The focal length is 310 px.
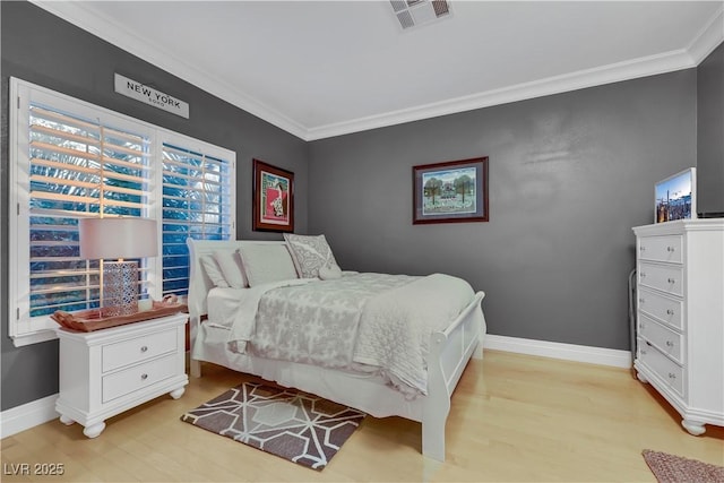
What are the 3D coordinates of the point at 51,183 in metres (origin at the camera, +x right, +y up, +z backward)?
(-1.88, 0.35, -1.88)

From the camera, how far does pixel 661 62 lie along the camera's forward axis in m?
2.54

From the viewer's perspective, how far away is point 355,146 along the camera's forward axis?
3934 millimetres

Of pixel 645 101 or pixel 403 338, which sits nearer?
pixel 403 338

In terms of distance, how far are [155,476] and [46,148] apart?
193cm

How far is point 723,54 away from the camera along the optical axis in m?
2.19

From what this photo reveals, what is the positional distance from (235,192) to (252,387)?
186 centimetres

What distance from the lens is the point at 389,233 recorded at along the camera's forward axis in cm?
374

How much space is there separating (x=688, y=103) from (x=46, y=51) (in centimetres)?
461

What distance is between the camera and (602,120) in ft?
9.06

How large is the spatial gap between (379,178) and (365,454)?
2891 millimetres

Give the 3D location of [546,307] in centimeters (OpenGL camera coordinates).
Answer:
(177, -63, -296)

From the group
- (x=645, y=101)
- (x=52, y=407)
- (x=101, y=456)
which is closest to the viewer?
(x=101, y=456)

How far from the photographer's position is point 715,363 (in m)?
1.68

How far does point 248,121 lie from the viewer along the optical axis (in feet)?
10.9

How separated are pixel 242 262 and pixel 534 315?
276cm

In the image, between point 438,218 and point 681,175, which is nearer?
point 681,175

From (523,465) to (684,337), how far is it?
1.23 metres

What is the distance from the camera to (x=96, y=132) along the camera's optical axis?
2.09 meters

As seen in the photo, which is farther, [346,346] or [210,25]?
[210,25]

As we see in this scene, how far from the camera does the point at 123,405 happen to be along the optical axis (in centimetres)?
180

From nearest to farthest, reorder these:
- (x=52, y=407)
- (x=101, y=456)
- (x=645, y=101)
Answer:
(x=101, y=456)
(x=52, y=407)
(x=645, y=101)

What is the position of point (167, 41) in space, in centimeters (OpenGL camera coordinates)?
(-146, 151, -234)
